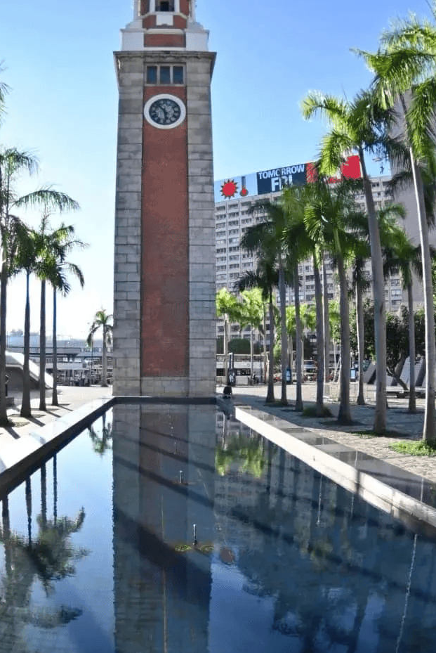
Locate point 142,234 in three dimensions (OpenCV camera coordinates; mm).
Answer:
(-3568, -4342, 37654)

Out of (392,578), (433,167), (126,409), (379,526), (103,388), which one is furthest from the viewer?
(103,388)

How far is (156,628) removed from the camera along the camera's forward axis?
5.86 m

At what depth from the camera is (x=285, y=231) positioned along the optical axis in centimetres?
2693

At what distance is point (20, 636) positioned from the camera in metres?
5.60

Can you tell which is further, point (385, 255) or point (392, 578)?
point (385, 255)

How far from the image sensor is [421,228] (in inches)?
668

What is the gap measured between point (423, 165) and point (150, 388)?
63.5ft

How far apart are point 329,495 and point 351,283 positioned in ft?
72.4

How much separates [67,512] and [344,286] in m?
14.7

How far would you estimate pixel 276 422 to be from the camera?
2246cm

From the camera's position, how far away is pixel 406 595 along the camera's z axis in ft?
22.2

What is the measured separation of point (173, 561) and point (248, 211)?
25.0 metres

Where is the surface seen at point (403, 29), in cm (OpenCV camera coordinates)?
(315, -507, 1410)

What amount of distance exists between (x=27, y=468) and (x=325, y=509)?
579 centimetres

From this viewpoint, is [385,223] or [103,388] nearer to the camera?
[385,223]

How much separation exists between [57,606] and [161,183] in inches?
1298

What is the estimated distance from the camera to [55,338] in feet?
115

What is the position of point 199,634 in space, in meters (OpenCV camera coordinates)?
(-0.14, 2.24, 5.76)

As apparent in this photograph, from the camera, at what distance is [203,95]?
3856cm

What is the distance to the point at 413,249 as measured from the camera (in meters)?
26.8

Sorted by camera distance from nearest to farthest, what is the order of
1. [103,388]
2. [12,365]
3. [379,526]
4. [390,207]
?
[379,526]
[390,207]
[12,365]
[103,388]

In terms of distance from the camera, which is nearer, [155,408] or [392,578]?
[392,578]
